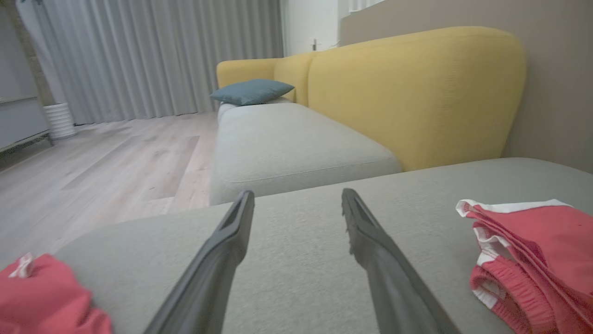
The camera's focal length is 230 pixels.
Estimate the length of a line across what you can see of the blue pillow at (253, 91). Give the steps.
Physical span ≈ 64.2 cm
Opposite edges: (210, 96), (293, 88)
Span in the image = √((293 − 210)² + (96 − 88)²) = 83 px
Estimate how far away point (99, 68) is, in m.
2.858
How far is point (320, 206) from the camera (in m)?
0.372
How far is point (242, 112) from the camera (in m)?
1.258
